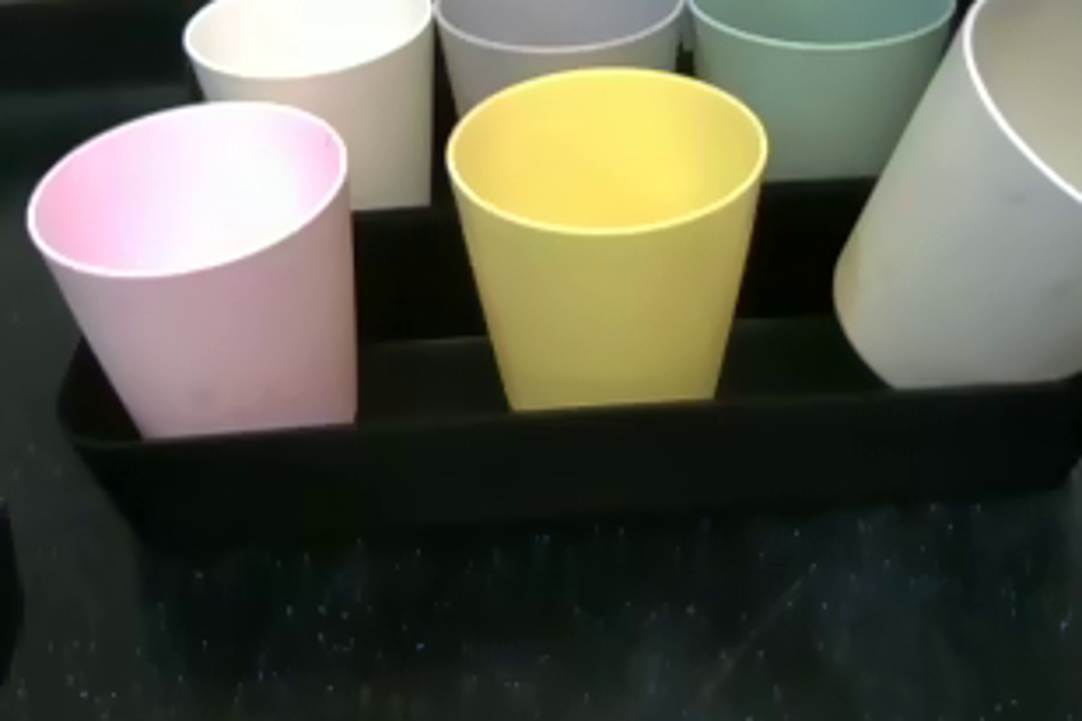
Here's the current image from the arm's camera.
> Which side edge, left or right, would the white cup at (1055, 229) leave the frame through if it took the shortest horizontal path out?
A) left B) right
B
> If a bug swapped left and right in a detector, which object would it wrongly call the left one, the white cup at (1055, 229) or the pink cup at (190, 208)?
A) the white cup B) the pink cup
A
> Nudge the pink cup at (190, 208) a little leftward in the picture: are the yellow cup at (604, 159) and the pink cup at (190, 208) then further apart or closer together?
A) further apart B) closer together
A
